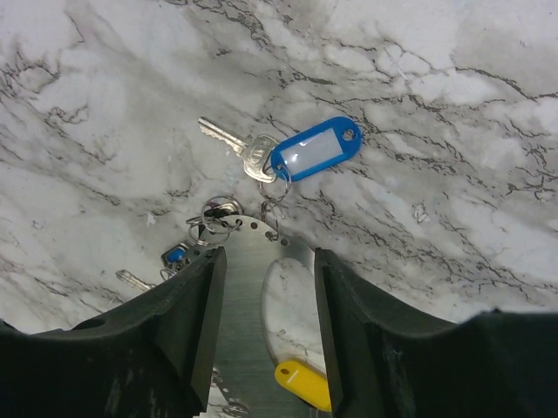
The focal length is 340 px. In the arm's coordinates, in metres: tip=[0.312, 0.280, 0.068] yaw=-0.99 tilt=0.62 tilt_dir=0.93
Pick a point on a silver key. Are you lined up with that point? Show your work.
Silver key: pixel (255, 151)
Where the gripper would land if it went straight down: (292, 220)
Gap right in the picture ≈ -0.020 m
Gap up in the picture ≈ 0.038 m
Picture right, in the arm's axes = (cos(yaw), sin(yaw)) = (cos(-0.99), sin(-0.99)) = (0.549, -0.836)
Picture up, in the arm's axes = (-sin(yaw), cos(yaw)) = (0.836, 0.549)
Move = gap right × picture right + gap up × picture up = -0.020 × (0.549, -0.836) + 0.038 × (0.836, 0.549) = (0.021, 0.038) m
Goal = tip + move = (0.312, 0.280) + (0.021, 0.038) = (0.333, 0.318) m
Distance to move = √(0.021² + 0.038²) = 0.043 m
Lined up (within 0.02 m)? 0.043 ≥ 0.02, so no
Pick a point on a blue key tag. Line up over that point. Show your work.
Blue key tag: pixel (334, 141)
Where the gripper would land if it went straight down: (292, 220)
Gap right in the picture ≈ 0.022 m
Gap up in the picture ≈ 0.045 m
Picture right, in the arm's axes = (cos(yaw), sin(yaw)) = (cos(-0.99), sin(-0.99)) = (0.549, -0.836)
Picture up, in the arm's axes = (-sin(yaw), cos(yaw)) = (0.836, 0.549)
Move = gap right × picture right + gap up × picture up = 0.022 × (0.549, -0.836) + 0.045 × (0.836, 0.549) = (0.050, 0.006) m
Goal = tip + move = (0.312, 0.280) + (0.050, 0.006) = (0.362, 0.286) m
Distance to move = √(0.050² + 0.006²) = 0.050 m
Lined up before moving (within 0.02 m)? 0.050 ≥ 0.02, so no
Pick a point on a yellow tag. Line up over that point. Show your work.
Yellow tag: pixel (301, 380)
Where the gripper would land if it went straight down: (292, 220)
Gap right in the picture ≈ 0.006 m
Gap up in the picture ≈ -0.109 m
Picture right, in the arm's axes = (cos(yaw), sin(yaw)) = (cos(-0.99), sin(-0.99)) = (0.549, -0.836)
Picture up, in the arm's axes = (-sin(yaw), cos(yaw)) = (0.836, 0.549)
Move = gap right × picture right + gap up × picture up = 0.006 × (0.549, -0.836) + (-0.109) × (0.836, 0.549) = (-0.088, -0.065) m
Goal = tip + move = (0.312, 0.280) + (-0.088, -0.065) = (0.224, 0.215) m
Distance to move = √((-0.088)² + (-0.065)²) = 0.109 m
Lined up before moving (within 0.02 m)? 0.109 ≥ 0.02, so no
